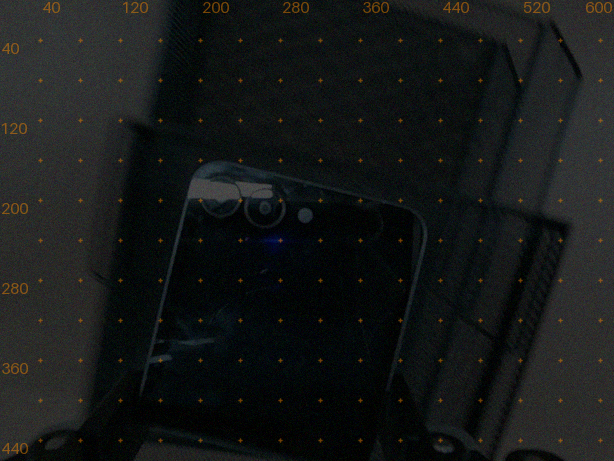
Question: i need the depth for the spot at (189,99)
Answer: 360 mm

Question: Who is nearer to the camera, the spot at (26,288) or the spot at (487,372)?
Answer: the spot at (487,372)

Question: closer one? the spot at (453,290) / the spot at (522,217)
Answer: the spot at (522,217)

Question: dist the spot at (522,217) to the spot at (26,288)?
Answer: 386 mm

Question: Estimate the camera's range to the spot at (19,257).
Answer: 367 mm

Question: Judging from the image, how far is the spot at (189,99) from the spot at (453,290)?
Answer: 267 mm

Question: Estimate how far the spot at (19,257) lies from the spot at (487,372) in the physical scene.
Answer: 370 mm

